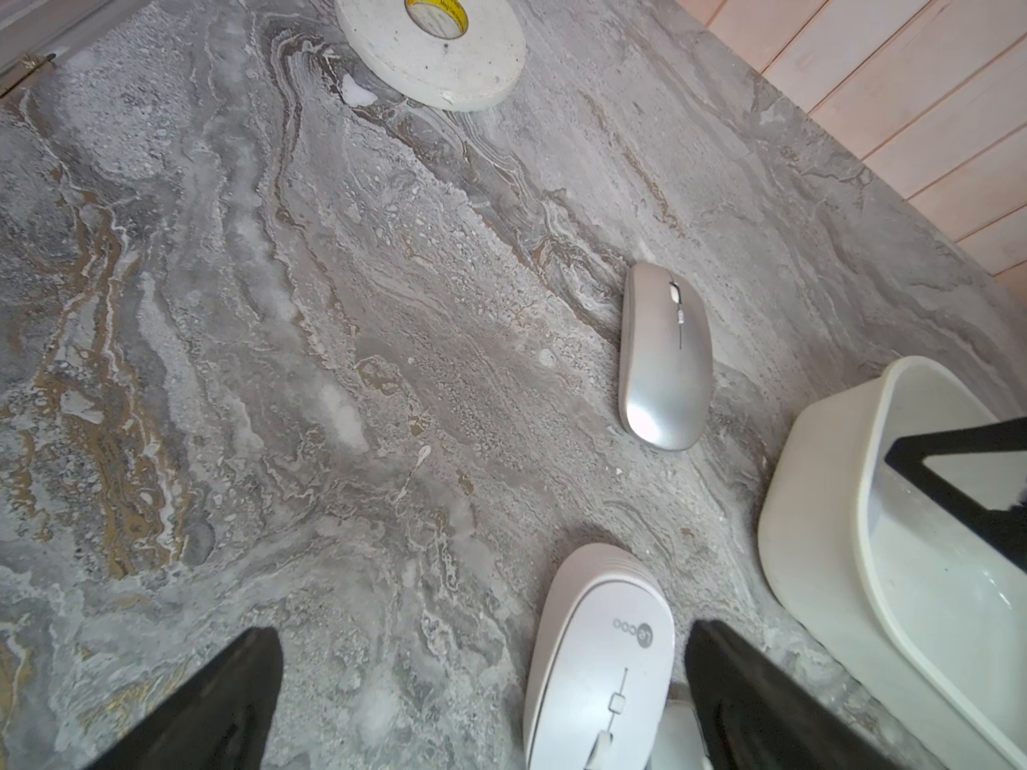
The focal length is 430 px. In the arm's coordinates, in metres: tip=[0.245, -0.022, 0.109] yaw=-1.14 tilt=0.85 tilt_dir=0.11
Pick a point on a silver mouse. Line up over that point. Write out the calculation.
Silver mouse: at (668, 346)
Where the gripper would land: (406, 595)
Error right in the picture ≈ 0.136 m
Error up in the picture ≈ 0.117 m
Picture right, in the arm's axes = (cos(yaw), sin(yaw)) = (cos(-1.14), sin(-1.14)) = (0.418, -0.909)
Picture up, in the arm's axes = (-sin(yaw), cos(yaw)) = (0.909, 0.418)
Move = error right × picture right + error up × picture up = 0.136 × (0.418, -0.909) + 0.117 × (0.909, 0.418) = (0.163, -0.075) m
Target = tip + move = (0.245, -0.022) + (0.163, -0.075) = (0.408, -0.097) m
Distance to move = √(0.163² + (-0.075)²) = 0.179 m
Lined up to begin with (within 0.02 m)? 0.179 ≥ 0.02, so no
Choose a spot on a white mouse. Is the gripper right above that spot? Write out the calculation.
White mouse: at (604, 650)
Where the gripper would land: (406, 595)
Error right in the picture ≈ 0.077 m
Error up in the picture ≈ -0.020 m
Picture right, in the arm's axes = (cos(yaw), sin(yaw)) = (cos(-1.14), sin(-1.14)) = (0.418, -0.909)
Picture up, in the arm's axes = (-sin(yaw), cos(yaw)) = (0.909, 0.418)
Move = error right × picture right + error up × picture up = 0.077 × (0.418, -0.909) + (-0.020) × (0.909, 0.418) = (0.014, -0.078) m
Target = tip + move = (0.245, -0.022) + (0.014, -0.078) = (0.259, -0.100) m
Distance to move = √(0.014² + (-0.078)²) = 0.079 m
Lined up (within 0.02 m)? 0.079 ≥ 0.02, so no
